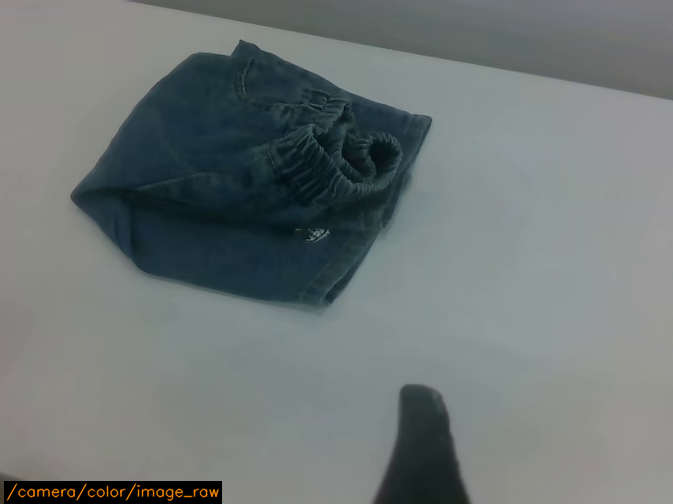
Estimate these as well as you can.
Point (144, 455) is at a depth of 454mm.
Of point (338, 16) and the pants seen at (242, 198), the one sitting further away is point (338, 16).
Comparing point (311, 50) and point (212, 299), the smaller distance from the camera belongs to point (212, 299).
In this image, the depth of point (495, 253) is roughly 566mm.
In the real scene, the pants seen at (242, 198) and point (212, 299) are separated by 89mm, point to point.
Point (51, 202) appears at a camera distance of 590mm.
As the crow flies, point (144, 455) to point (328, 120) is 307mm.
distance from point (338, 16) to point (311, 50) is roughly 107mm
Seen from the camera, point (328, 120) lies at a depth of 557mm.
